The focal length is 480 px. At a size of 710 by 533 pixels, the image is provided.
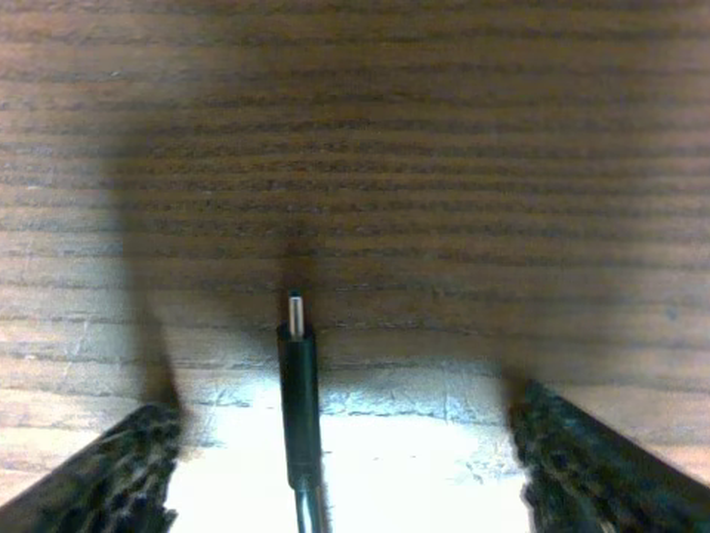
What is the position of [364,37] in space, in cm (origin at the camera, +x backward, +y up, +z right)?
(-7.6, 3.6, 0.1)

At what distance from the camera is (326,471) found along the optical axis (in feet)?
0.332

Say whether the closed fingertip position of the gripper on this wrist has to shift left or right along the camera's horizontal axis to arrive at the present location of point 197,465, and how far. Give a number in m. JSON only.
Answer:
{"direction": "left", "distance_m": 0.029}

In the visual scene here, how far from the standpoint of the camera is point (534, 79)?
7.9 centimetres

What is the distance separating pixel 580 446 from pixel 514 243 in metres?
0.035

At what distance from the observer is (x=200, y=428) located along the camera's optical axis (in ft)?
0.320

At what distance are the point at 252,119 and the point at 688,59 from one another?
0.232 ft

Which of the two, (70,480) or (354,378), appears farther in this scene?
(354,378)

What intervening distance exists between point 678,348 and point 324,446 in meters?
0.072

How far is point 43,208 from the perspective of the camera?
0.271 ft

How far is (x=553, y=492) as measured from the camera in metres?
0.079

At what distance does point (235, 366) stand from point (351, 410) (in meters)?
0.025

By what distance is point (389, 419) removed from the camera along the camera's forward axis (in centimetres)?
9.8

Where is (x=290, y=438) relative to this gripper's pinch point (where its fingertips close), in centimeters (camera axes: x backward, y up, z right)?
(0.2, 0.1, -0.8)

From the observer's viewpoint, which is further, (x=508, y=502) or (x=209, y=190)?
(x=508, y=502)

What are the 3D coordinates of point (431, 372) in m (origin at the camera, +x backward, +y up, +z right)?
(-0.094, -0.021, 0.015)

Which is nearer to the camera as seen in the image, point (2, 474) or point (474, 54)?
point (474, 54)

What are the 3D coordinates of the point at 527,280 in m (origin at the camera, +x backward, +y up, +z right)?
(-0.089, -0.003, 0.031)

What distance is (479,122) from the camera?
8.1 centimetres

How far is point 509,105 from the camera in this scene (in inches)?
3.15

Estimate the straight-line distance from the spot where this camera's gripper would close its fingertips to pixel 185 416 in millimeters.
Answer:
30

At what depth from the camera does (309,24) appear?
0.075 metres

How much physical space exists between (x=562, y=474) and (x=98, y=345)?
0.281 ft
